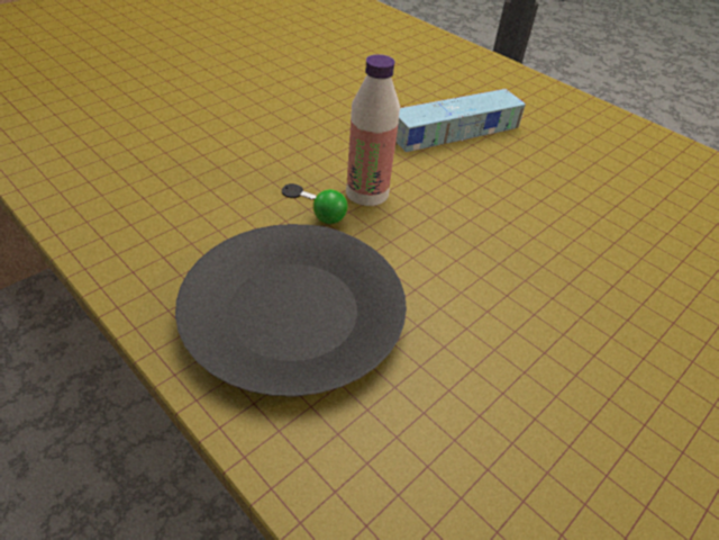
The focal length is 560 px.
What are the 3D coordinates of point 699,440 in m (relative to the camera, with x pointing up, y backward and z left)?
(-0.146, -0.483, -0.291)

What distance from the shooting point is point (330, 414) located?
0.475 metres

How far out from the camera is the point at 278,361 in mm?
503

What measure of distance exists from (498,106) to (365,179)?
27.2 centimetres

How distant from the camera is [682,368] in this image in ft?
1.762

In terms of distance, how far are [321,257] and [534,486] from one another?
0.299 metres

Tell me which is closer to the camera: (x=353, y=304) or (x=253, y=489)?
(x=253, y=489)

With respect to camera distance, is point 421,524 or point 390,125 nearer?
point 421,524

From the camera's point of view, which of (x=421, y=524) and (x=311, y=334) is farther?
(x=311, y=334)

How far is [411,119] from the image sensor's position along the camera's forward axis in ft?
2.485

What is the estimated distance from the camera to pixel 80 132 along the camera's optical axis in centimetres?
75.0

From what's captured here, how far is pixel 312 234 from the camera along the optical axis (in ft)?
2.002

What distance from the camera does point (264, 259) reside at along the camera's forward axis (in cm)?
59.1

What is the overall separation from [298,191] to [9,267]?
98.7 cm

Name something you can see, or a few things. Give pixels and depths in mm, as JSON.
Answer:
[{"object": "plate", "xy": [290, 309], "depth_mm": 549}, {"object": "bottle", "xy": [373, 134], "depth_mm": 613}, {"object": "box", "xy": [457, 119], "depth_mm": 773}, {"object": "key", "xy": [296, 191], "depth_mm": 685}]

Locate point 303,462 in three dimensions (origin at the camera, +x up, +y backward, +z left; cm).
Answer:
(-15.2, -44.3, 4.4)

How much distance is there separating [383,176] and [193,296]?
0.260 m

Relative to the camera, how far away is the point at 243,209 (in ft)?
2.161
